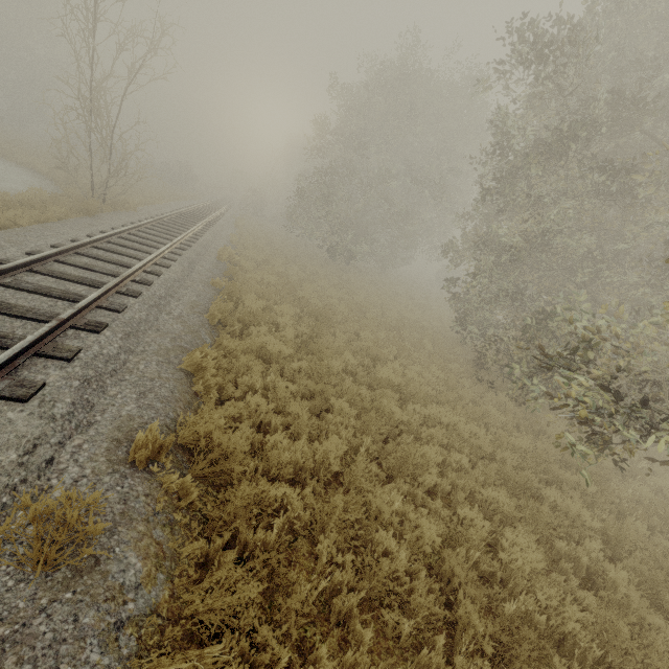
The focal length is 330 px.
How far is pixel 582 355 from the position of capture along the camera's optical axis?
608 centimetres

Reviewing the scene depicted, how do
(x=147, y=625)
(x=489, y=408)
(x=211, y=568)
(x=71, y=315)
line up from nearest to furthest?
(x=147, y=625), (x=211, y=568), (x=71, y=315), (x=489, y=408)

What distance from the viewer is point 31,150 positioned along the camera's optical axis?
81.4ft

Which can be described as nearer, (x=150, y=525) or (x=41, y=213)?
(x=150, y=525)

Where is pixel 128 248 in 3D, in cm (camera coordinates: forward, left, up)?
(1041, 643, 268)

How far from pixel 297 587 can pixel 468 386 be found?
893 centimetres

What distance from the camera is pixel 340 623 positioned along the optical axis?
11.5 feet

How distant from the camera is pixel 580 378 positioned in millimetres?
5172

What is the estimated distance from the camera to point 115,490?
337 centimetres

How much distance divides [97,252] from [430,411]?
31.7ft

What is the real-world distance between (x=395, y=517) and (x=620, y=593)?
333 centimetres

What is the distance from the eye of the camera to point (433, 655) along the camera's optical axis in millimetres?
3193

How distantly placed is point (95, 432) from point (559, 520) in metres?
7.48

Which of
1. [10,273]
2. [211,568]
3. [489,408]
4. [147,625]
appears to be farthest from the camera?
[489,408]

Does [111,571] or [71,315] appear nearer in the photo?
[111,571]

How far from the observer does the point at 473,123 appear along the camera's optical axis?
77.2 feet

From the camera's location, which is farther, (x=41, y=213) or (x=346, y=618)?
(x=41, y=213)

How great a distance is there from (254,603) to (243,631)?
0.21 meters

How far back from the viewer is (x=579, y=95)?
1120 cm

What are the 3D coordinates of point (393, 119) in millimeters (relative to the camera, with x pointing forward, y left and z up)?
(19719, -3482, 12663)
